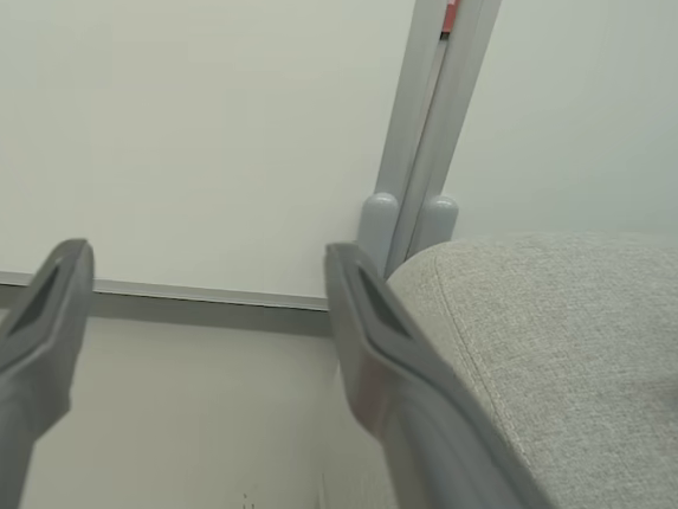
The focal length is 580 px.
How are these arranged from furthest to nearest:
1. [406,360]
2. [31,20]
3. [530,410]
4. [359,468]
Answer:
[31,20] > [359,468] > [530,410] > [406,360]

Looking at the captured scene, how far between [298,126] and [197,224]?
6.77 inches

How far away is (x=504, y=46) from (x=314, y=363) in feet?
1.420

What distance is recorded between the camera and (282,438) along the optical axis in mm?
674

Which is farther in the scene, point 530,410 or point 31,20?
point 31,20

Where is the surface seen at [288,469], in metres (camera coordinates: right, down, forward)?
(-0.055, 0.230, 0.642)

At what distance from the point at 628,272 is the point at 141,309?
603 millimetres

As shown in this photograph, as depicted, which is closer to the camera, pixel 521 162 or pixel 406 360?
pixel 406 360

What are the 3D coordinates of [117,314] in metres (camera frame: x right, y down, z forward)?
(-0.306, 0.088, 0.780)

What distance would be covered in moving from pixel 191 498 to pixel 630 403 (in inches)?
16.97

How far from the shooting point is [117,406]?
0.654 m

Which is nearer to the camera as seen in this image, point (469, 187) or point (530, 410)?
point (530, 410)

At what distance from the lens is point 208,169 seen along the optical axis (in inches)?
25.86

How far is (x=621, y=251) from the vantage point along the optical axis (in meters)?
0.429

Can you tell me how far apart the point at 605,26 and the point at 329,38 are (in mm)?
272

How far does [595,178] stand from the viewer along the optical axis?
2.408ft

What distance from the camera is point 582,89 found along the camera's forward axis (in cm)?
67.4

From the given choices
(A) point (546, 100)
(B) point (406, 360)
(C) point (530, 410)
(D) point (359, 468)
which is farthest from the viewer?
(A) point (546, 100)

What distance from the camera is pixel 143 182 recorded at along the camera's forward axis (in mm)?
653

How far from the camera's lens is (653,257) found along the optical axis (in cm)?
42.2

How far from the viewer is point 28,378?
7.7cm

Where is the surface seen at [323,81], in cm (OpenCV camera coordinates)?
(-1.5, -18.4, 62.4)

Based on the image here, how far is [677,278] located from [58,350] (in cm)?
39.2
